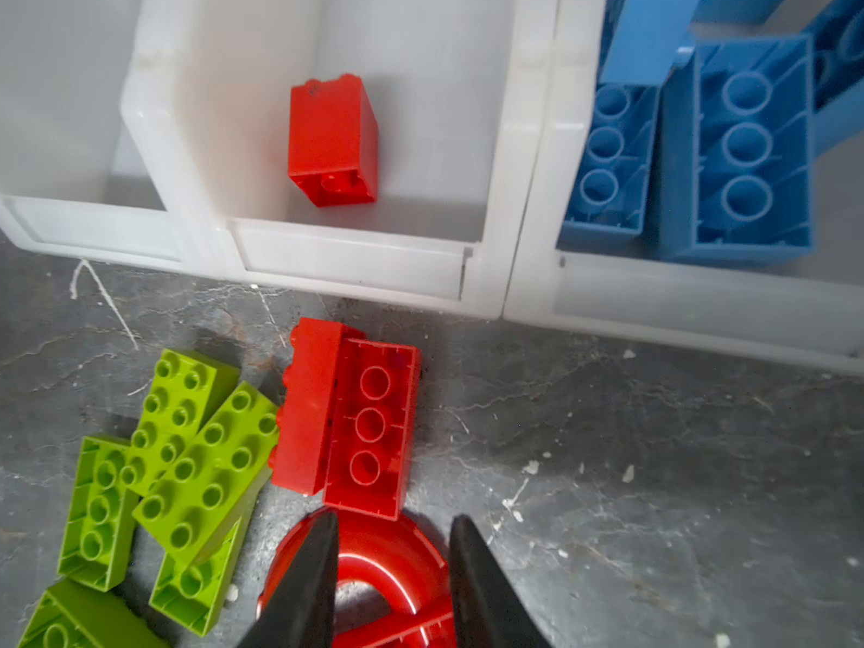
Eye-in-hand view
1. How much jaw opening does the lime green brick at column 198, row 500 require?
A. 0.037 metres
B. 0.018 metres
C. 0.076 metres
A
